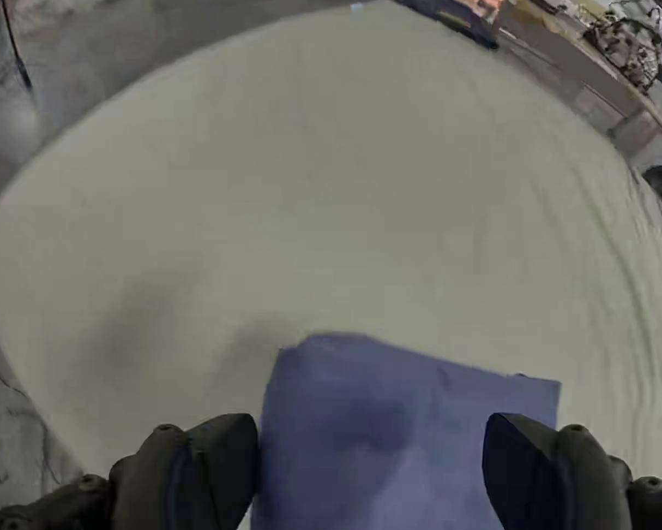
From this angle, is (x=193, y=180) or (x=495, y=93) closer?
(x=193, y=180)

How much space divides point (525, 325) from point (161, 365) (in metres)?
0.322

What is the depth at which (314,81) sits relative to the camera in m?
0.352

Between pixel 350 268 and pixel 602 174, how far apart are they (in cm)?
62.5

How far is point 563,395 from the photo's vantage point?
24.0cm

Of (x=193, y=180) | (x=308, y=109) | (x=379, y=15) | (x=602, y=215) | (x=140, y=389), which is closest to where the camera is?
(x=140, y=389)

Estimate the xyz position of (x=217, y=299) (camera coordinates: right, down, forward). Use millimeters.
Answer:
(-85, 25, 222)

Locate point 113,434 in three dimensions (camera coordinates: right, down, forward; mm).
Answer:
(-156, 115, 163)

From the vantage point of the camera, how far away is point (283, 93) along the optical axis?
13.06 inches

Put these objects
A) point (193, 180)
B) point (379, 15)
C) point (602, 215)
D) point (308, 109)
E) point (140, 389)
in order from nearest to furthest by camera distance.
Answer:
1. point (140, 389)
2. point (193, 180)
3. point (308, 109)
4. point (602, 215)
5. point (379, 15)

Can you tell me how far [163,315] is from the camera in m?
0.209

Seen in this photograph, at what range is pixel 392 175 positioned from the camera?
1.004 feet

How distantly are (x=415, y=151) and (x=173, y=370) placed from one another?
0.319m

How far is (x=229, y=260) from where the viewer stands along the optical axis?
23.7cm

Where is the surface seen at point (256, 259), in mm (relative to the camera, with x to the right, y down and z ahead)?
(-59, -4, 241)

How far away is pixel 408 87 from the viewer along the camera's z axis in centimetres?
39.0

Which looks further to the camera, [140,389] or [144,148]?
[144,148]

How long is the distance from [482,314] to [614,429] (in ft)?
0.842

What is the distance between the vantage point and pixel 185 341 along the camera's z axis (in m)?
0.205

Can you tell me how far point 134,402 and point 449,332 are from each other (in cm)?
25.2

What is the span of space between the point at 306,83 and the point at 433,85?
20.2cm

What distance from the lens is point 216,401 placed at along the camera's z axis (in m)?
0.193
